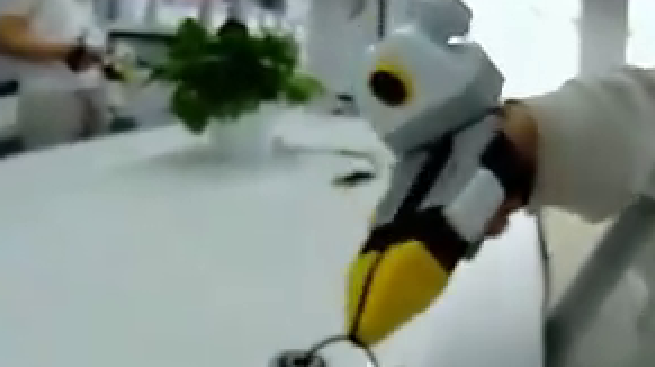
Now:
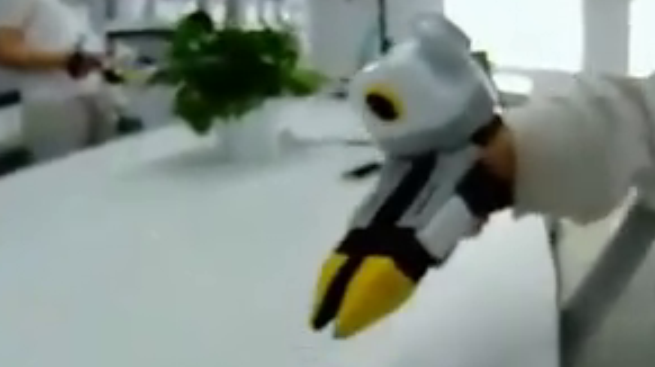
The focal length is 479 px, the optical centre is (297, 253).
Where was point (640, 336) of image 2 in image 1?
[625, 339]
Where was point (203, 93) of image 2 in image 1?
[200, 92]
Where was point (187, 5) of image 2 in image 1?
[189, 11]
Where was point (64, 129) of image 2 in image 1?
[58, 122]
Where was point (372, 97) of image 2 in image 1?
[377, 77]
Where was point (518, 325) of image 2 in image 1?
[504, 326]
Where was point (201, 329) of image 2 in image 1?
[188, 310]
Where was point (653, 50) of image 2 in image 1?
hidden
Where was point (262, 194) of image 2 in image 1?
[253, 194]
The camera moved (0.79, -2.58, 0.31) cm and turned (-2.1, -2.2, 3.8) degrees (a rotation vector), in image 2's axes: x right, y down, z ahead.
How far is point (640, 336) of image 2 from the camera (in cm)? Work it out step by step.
In image 1: (625, 339)
Lens distortion: too large to triangulate
Depth ≈ 29.6 cm
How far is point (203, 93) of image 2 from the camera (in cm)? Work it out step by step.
In image 1: (200, 92)
Lens distortion: too large to triangulate
Depth ≈ 90.2 cm
